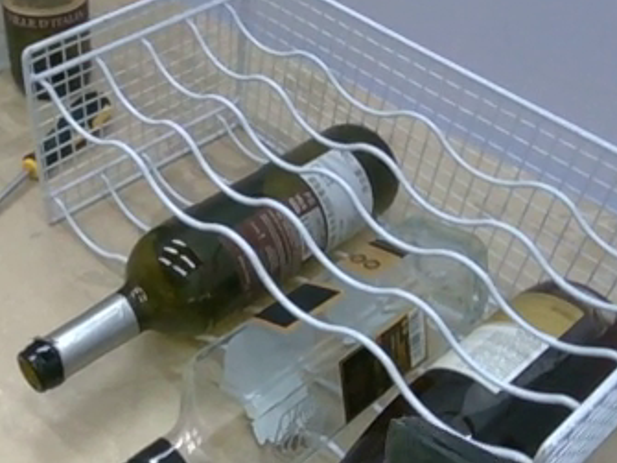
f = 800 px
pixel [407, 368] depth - 479mm.
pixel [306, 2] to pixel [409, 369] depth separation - 93mm.
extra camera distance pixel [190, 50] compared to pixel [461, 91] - 256mm.
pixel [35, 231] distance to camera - 572mm.
